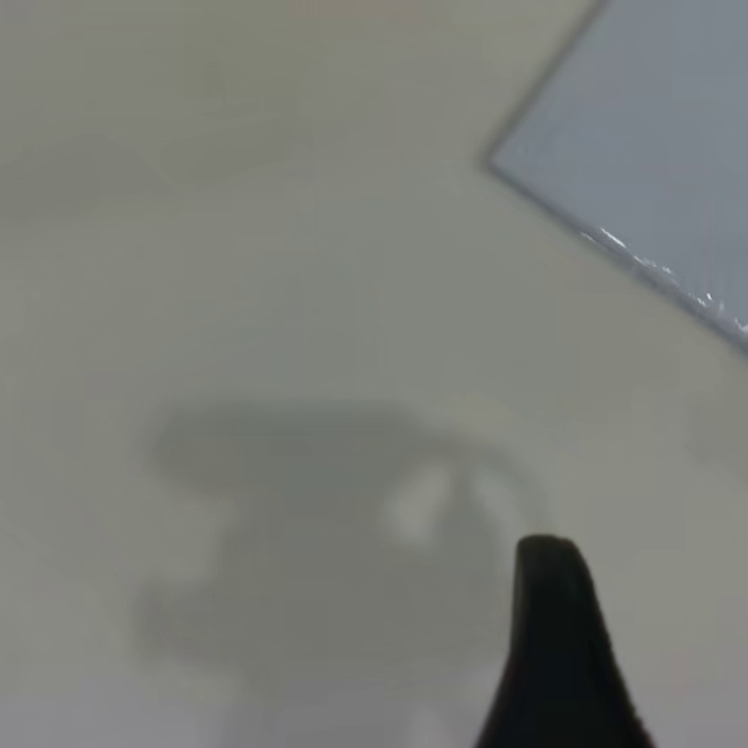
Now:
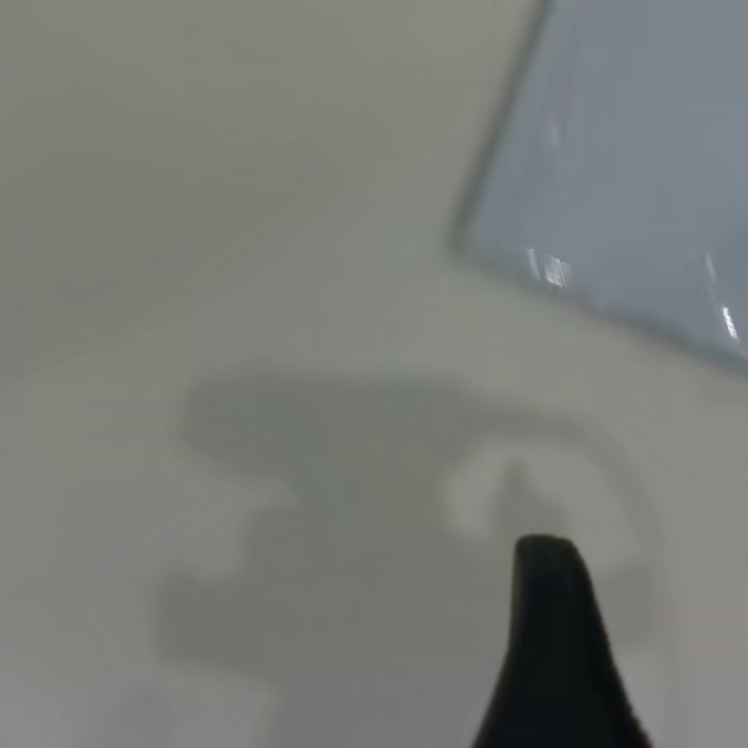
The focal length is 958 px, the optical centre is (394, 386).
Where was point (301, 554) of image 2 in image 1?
[324, 468]
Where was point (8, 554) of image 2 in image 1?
[78, 409]
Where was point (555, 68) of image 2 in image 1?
[630, 117]
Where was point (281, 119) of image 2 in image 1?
[392, 105]
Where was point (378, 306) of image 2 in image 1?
[437, 278]
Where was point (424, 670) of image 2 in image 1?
[404, 590]
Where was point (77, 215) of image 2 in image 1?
[204, 143]
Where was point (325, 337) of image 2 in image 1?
[386, 293]
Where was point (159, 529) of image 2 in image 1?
[209, 418]
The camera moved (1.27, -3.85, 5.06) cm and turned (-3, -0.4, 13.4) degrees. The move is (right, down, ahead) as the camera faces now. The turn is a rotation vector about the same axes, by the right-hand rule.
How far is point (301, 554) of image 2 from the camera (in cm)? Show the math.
Same point in image 1: (324, 468)
Lens distortion: small
Corrected for the turn = (324, 468) rotated by (3, 0.4, -13.4) degrees = (346, 431)
Disparity in y = 431 - 554 = -123 px
Pixels from centre = 431 - 386 = 45 px
Depth = (focal length · move down - pixels from centre · move ahead) / disparity = (958 · (-3.85) - 45 · 5.06) / (-123) = (-3688.3 - 227.7) / (-123) = -3916 / (-123) = 31.8 cm
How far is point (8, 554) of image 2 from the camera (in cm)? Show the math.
Same point in image 1: (78, 409)
Lens distortion: small
Corrected for the turn = (78, 409) rotated by (3, 0.4, -13.4) degrees = (94, 431)
Disparity in y = 431 - 554 = -123 px
Pixels from centre = 431 - 386 = 45 px
Depth = (focal length · move down - pixels from centre · move ahead) / disparity = (958 · (-3.85) - 45 · 5.06) / (-123) = (-3688.3 - 227.7) / (-123) = -3916 / (-123) = 31.8 cm
